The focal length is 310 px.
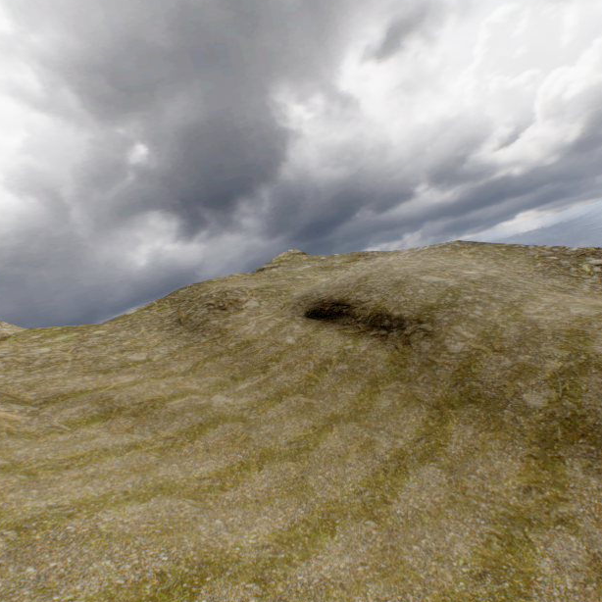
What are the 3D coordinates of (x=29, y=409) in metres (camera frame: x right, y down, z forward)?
(-11.28, 4.52, 13.16)

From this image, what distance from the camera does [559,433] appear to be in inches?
373

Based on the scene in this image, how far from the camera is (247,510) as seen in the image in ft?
26.2

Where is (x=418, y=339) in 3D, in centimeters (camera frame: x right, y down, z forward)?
(578, 192, 1544)

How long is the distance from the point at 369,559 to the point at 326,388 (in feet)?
25.4

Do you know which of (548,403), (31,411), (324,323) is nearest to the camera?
(548,403)

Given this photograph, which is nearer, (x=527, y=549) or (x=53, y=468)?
(x=527, y=549)

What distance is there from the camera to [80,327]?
91.2ft

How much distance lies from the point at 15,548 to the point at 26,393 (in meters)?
11.5

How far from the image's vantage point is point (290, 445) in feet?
35.7

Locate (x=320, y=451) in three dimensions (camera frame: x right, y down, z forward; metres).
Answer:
(0.64, 5.05, 10.54)

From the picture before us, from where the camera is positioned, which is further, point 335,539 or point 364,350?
point 364,350

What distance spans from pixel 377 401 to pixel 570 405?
246 inches

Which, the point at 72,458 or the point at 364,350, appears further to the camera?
the point at 364,350

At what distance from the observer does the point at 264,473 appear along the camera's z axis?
9.54m

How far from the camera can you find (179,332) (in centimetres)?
2365

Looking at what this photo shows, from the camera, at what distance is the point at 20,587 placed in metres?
5.12

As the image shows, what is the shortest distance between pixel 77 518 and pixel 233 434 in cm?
537

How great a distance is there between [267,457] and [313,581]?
4.47 meters

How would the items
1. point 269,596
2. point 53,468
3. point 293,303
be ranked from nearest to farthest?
point 269,596 → point 53,468 → point 293,303

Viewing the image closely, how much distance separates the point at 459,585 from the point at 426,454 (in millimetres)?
3884

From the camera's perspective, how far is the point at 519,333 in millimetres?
13859

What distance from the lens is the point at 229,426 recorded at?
12.1m
